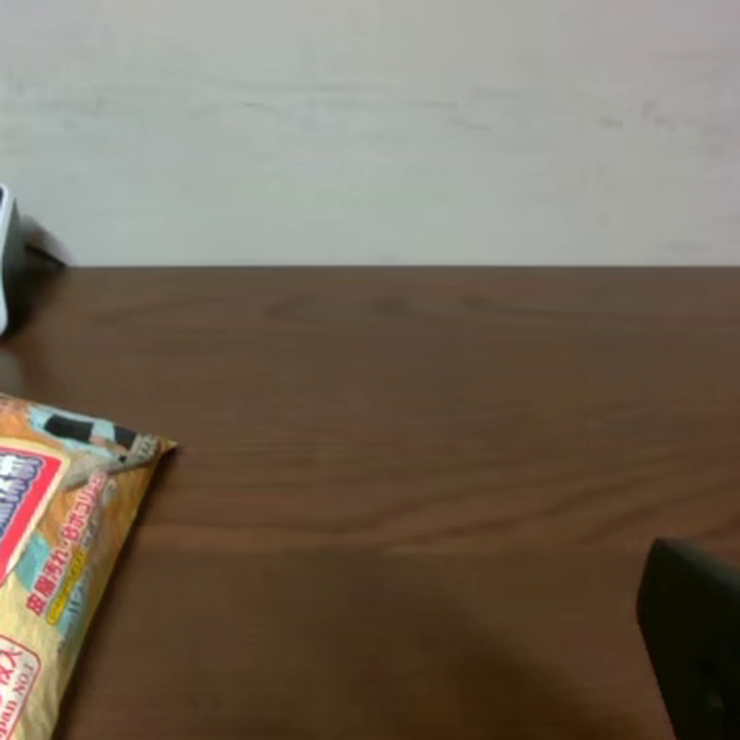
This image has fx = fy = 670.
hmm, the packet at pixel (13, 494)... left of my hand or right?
Left.
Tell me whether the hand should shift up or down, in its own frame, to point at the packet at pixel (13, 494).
Down.
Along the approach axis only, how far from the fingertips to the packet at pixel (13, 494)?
0.153 metres.
